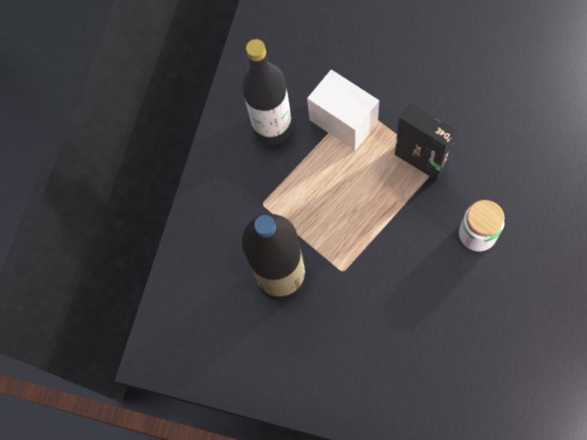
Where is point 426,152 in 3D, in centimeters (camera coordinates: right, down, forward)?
(23.6, -12.0, 145.3)

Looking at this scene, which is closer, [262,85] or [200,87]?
[262,85]

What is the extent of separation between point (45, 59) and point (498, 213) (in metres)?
1.548

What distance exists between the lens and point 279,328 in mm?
1467

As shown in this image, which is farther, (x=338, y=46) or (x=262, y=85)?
(x=338, y=46)

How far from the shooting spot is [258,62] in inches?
52.24

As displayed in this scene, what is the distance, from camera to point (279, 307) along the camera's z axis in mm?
1479

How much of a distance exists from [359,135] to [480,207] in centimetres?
26.7

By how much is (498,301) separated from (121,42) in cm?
84.8

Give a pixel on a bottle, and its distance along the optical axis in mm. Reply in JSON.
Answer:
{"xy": [274, 256], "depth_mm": 1247}

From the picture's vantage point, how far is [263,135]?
60.74 inches

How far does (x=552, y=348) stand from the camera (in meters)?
1.423

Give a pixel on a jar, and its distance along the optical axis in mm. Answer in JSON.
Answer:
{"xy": [481, 225], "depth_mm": 1402}

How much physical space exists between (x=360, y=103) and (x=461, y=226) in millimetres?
288

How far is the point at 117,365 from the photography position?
1.968 meters

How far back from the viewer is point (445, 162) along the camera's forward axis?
1.487 m

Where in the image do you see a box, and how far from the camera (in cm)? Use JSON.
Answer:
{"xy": [343, 109], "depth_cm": 149.1}

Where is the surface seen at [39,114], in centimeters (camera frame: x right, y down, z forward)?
(-72.8, -30.3, 235.3)

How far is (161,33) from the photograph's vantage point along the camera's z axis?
5.742 feet

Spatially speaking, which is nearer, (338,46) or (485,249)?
(485,249)
